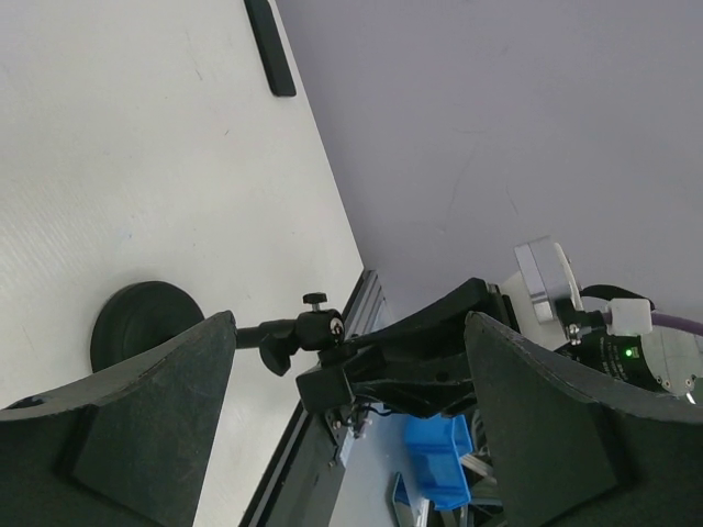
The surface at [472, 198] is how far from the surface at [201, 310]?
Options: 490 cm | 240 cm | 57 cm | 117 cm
57 cm
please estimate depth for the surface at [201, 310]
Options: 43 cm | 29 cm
43 cm
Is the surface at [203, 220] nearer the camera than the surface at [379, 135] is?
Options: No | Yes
Yes
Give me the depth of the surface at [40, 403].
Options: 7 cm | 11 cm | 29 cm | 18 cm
7 cm
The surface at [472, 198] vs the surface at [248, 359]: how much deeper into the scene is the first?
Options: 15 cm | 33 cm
33 cm
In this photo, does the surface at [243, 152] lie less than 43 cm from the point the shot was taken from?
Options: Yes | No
No
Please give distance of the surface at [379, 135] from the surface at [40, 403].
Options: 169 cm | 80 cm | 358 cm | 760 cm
80 cm
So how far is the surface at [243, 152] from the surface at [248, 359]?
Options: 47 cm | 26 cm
26 cm
